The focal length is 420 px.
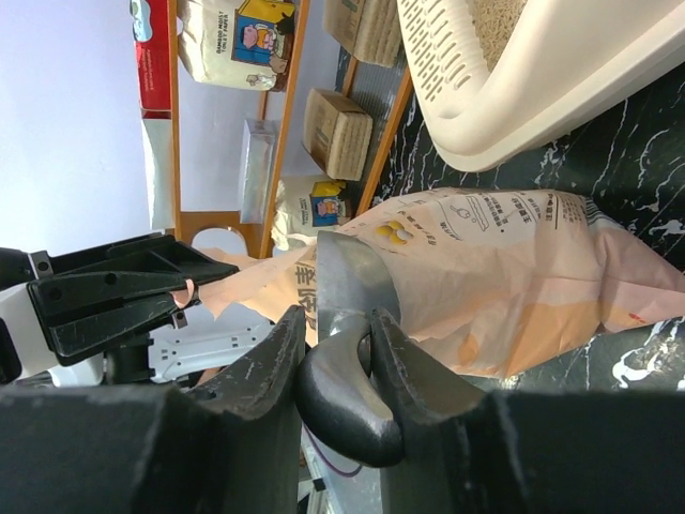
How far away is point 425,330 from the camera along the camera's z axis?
0.659 ft

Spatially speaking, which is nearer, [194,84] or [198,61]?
[198,61]

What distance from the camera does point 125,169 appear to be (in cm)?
77.8

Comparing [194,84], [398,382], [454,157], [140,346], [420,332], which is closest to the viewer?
[398,382]

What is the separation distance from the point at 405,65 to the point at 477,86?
256mm

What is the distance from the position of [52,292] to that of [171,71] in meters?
0.341

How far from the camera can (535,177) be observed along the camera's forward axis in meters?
0.374

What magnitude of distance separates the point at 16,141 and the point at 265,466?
0.864 metres

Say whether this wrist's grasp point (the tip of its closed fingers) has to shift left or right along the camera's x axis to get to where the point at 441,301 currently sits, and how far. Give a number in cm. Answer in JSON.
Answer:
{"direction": "right", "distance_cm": 4.7}

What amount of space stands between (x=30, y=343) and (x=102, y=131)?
584 millimetres

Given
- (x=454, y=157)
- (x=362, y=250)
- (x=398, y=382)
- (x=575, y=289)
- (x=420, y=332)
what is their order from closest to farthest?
1. (x=398, y=382)
2. (x=362, y=250)
3. (x=420, y=332)
4. (x=575, y=289)
5. (x=454, y=157)

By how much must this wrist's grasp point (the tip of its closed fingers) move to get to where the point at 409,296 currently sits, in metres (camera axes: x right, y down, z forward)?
(0.029, -0.004, 0.034)

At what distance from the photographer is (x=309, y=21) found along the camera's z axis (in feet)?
2.390

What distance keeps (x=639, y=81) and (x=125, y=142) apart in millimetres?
772

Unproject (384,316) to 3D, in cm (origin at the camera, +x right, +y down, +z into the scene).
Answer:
(1.2, 1.7, 12.9)

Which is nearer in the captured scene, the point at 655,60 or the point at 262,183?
the point at 655,60

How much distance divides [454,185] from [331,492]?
2.552ft

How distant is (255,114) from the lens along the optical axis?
80.4 cm

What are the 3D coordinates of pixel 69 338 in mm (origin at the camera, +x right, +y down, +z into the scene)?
(-181, 51, 271)

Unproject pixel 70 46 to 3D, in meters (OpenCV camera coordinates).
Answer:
(-0.438, -0.340, 0.656)

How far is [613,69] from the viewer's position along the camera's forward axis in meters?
0.218

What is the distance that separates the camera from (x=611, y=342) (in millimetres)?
316

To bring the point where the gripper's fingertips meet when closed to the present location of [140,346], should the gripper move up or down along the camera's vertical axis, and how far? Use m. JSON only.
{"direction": "down", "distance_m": 0.108}

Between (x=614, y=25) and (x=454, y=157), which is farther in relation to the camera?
(x=454, y=157)

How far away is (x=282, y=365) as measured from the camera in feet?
0.298

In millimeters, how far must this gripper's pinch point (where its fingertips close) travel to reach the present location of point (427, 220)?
94

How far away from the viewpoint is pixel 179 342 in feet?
2.093
